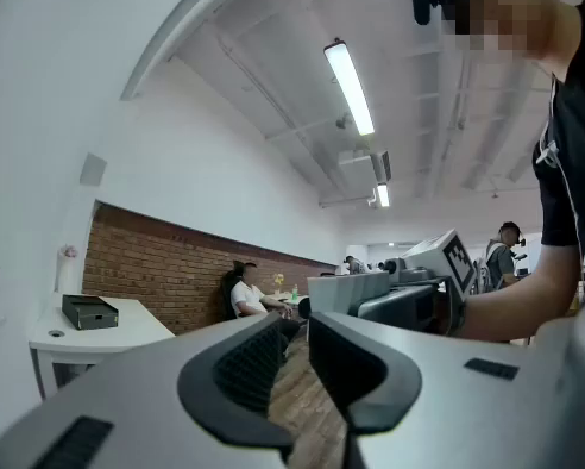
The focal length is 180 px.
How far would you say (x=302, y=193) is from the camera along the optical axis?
323.3cm

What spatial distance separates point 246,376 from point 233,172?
6.752 feet

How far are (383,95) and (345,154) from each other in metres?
0.922

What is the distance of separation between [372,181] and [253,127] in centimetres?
196.4

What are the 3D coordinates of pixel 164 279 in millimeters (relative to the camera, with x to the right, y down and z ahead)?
(-1093, 386, 1341)

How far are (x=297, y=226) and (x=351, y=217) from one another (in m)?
2.444

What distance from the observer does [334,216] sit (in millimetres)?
4691

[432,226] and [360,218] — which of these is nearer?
[432,226]

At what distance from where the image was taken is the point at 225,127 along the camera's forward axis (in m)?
1.751

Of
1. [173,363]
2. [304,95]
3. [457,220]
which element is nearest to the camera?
[173,363]

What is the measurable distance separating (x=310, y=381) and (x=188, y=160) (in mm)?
2365

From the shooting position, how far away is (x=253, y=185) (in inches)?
85.14

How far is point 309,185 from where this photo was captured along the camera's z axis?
138.18 inches

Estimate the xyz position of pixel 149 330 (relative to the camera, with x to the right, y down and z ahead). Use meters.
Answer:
(-0.647, 0.436, 0.636)

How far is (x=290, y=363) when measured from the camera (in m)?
1.802

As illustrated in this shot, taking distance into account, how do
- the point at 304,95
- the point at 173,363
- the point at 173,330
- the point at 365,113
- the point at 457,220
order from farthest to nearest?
the point at 457,220 > the point at 304,95 > the point at 365,113 > the point at 173,330 > the point at 173,363

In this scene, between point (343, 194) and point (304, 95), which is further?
point (343, 194)

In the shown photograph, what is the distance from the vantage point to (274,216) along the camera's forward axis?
2.507 meters

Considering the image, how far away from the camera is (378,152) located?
6.857 feet

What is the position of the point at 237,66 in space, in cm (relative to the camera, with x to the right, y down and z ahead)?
(-56.4, -167.5, 134.7)

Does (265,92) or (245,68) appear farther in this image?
(265,92)

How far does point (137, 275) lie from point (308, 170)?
2.898m

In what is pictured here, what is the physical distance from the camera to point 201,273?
1.660 meters
